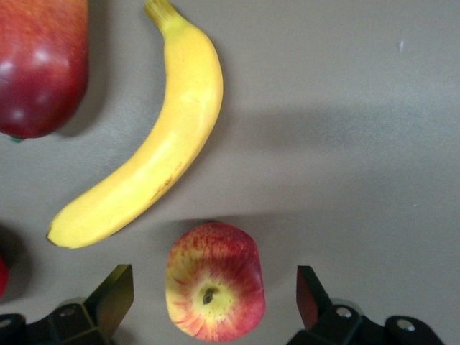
Measured at the fingertips, my distance to the banana is 8.8 centimetres.
The TCP reaches the apple after a tool-frame translation of 0.1 centimetres to the right, 0.1 centimetres down and 0.1 centimetres forward.
Along the gripper's pointing direction, the mango lies ahead of the fingertips by 0.5 centimetres.
To reach the mango, the hand has to go left.
In the gripper's frame, the mango sits relative to its pointing line, up or down, at 12.6 centimetres up.
